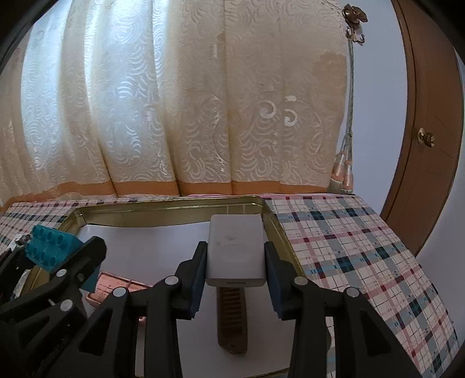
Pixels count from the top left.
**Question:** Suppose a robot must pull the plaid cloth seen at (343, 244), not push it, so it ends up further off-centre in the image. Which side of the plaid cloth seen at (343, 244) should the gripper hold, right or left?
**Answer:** right

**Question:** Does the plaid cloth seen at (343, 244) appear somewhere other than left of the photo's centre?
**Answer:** yes

